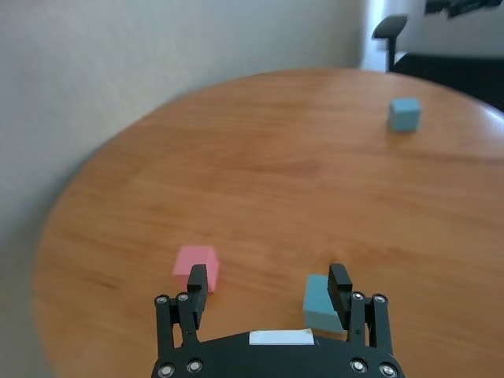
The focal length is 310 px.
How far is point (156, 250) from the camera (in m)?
0.326
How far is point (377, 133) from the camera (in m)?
0.408
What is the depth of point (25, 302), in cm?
49.1
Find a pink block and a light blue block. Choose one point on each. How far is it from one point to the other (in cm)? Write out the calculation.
Pink block: at (191, 255), depth ≈ 27.5 cm
Light blue block: at (405, 112), depth ≈ 38.2 cm
Offset across the image ≈ 29.1 cm
Depth offset = 38.2 - 27.5 = 10.7 cm
Straight-line distance = √(offset across the image² + depth offset²) = √(29.1² + 10.7²) = 31.0 cm
